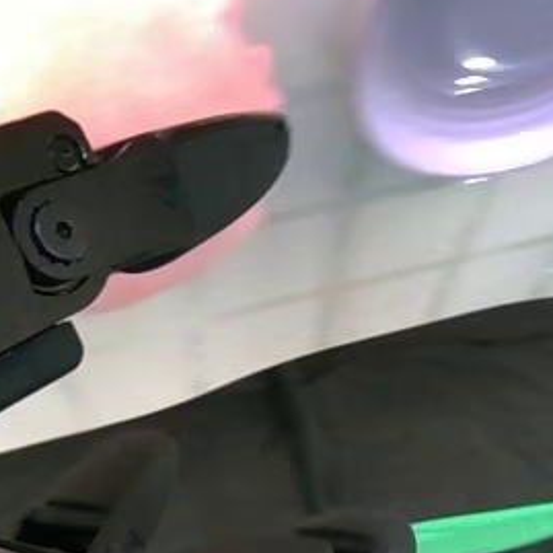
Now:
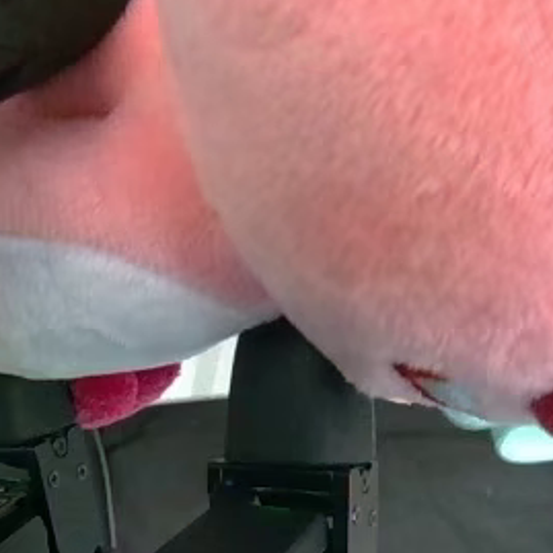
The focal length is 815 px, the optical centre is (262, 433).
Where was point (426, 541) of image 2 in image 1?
out of view
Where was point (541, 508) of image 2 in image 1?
out of view
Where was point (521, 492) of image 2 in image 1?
out of view
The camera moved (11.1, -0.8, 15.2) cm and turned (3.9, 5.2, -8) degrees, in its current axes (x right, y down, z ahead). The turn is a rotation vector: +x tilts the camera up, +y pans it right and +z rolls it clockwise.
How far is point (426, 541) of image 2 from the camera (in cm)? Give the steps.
In image 1: out of view, so can't triangulate
Depth: about 84.0 cm
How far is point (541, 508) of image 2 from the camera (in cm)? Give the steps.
In image 1: out of view, so can't triangulate
Depth: about 90.8 cm
